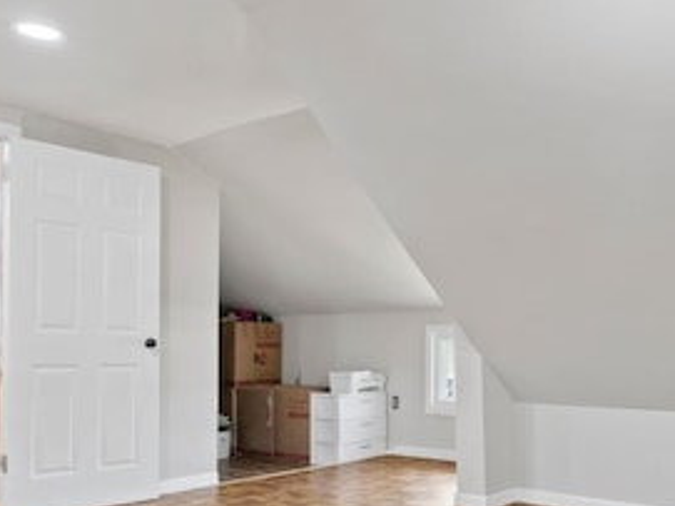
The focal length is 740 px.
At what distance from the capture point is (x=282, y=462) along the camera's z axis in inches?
250

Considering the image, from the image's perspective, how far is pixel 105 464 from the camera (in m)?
4.79

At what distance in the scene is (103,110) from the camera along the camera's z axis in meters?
4.76

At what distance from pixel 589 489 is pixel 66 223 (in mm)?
3422

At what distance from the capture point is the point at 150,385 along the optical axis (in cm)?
499

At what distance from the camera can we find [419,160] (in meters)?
3.31

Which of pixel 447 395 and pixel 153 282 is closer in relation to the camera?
pixel 153 282

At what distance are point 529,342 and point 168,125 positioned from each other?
8.48ft

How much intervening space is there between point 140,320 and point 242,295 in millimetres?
2547

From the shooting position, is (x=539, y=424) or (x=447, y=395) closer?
(x=539, y=424)

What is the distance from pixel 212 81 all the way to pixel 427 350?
10.2ft

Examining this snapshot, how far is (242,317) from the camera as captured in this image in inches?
292

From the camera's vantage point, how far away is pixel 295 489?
5.10 metres

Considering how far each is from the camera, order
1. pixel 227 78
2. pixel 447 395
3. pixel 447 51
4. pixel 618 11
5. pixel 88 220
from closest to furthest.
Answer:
pixel 618 11
pixel 447 51
pixel 227 78
pixel 88 220
pixel 447 395

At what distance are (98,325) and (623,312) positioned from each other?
310 centimetres

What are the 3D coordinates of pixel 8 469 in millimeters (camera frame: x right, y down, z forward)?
(-1746, 1213, 4490)

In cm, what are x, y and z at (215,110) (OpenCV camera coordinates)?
(-64, -79, 462)

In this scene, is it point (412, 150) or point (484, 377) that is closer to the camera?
point (412, 150)

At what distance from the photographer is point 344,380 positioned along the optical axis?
6304 millimetres

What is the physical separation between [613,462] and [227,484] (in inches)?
107

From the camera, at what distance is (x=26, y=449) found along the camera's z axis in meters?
4.53

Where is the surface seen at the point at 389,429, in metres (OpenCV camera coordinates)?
(0.47, 1.57, 6.54)

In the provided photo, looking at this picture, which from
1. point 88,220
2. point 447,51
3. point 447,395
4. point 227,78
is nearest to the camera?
point 447,51
